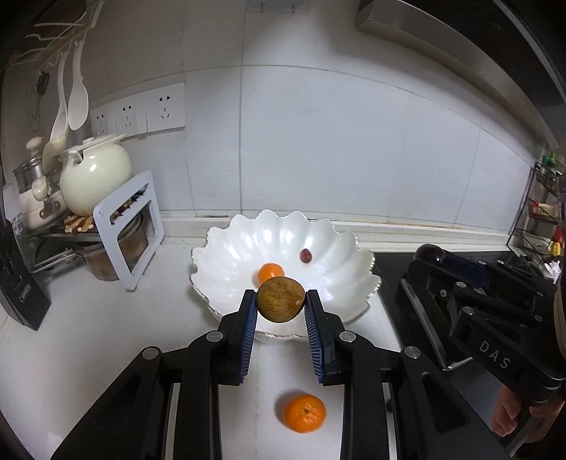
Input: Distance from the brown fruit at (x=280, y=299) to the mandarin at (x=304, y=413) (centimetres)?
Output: 15.4 centimeters
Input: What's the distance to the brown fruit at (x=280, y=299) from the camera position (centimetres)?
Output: 10.9 centimeters
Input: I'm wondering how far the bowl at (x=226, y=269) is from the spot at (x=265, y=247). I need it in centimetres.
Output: 9.6 centimeters
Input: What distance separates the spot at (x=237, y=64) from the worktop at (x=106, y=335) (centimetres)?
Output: 50.6 centimeters
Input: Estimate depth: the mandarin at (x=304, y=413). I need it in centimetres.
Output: 16.5 centimeters
